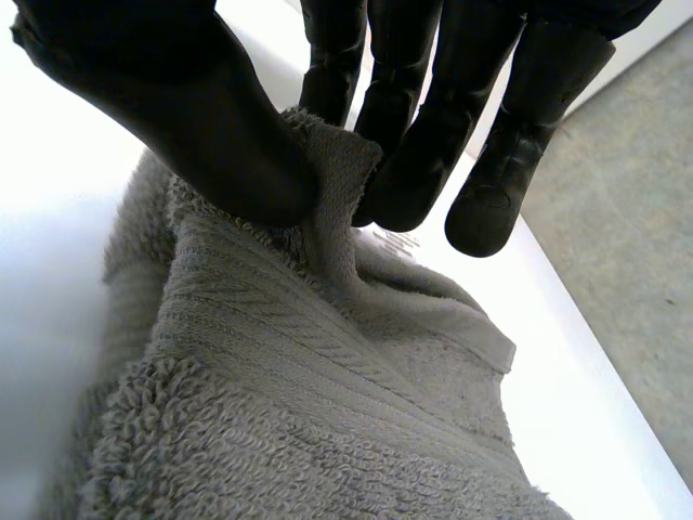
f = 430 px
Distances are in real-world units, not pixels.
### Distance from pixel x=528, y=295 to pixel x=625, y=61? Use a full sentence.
A straight line from pixel x=625, y=61 to pixel x=528, y=295 would be 18in long.

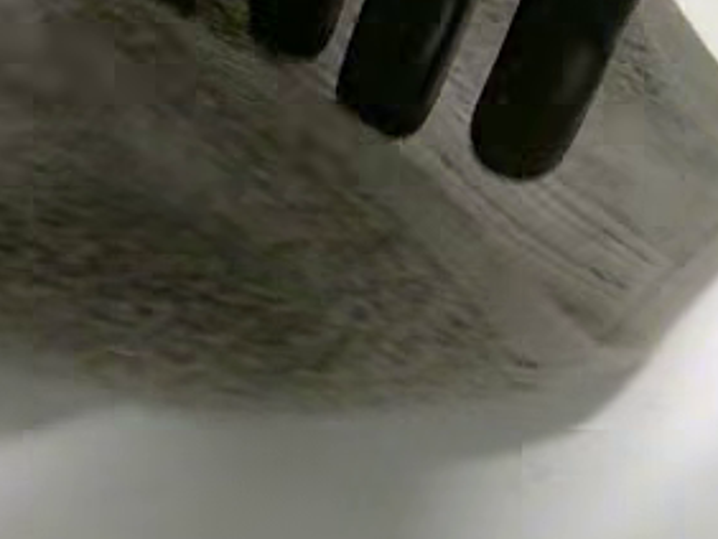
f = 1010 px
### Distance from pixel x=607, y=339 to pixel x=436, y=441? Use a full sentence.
A straight line from pixel x=436, y=441 to pixel x=607, y=339 would be 2in long.

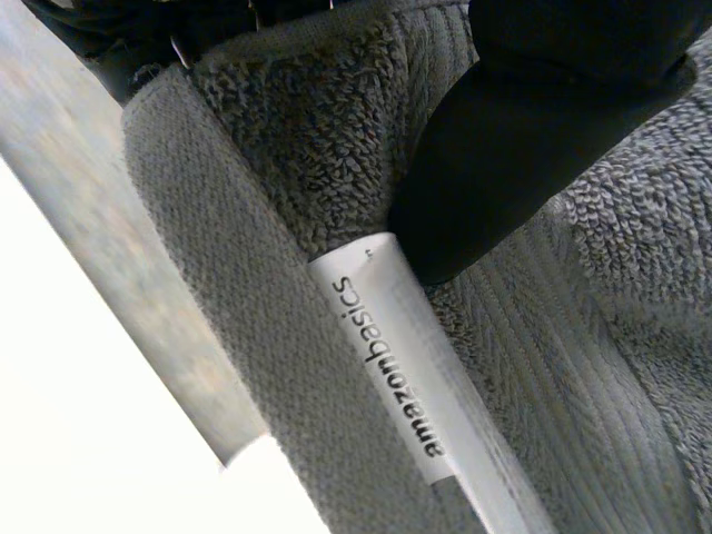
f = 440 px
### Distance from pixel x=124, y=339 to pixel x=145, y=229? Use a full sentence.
A straight line from pixel x=145, y=229 to pixel x=124, y=339 would be 6in long.

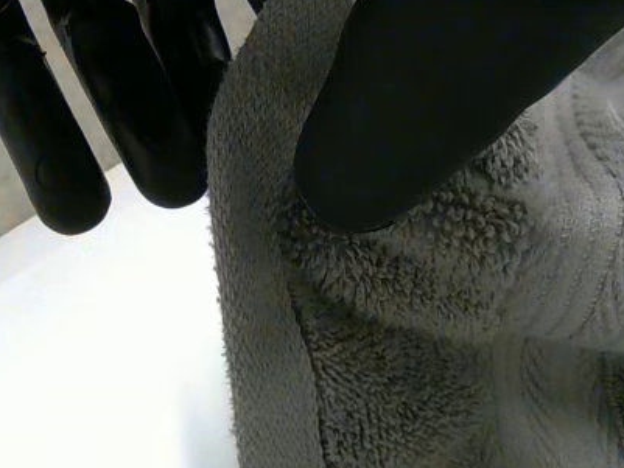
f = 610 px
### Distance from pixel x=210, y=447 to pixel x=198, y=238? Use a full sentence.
A straight line from pixel x=198, y=238 to pixel x=210, y=447 would be 9in long.

